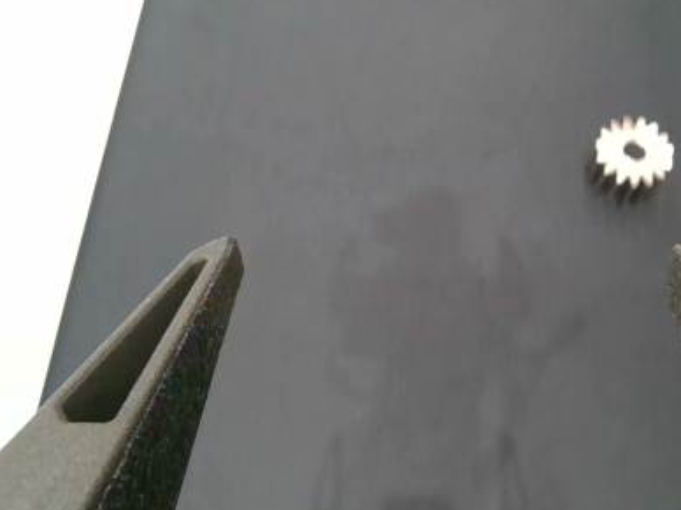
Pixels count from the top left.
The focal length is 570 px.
### Where along the depth axis is the pale silver blunt-toothed larger gear at (634, 146), counting from the camera? Tell me briefly.
Somewhere near 14.9 in.

### The pale silver blunt-toothed larger gear at (634, 146) — how wide is it in reality? Tell me briefly.
Something like 1.9 in.

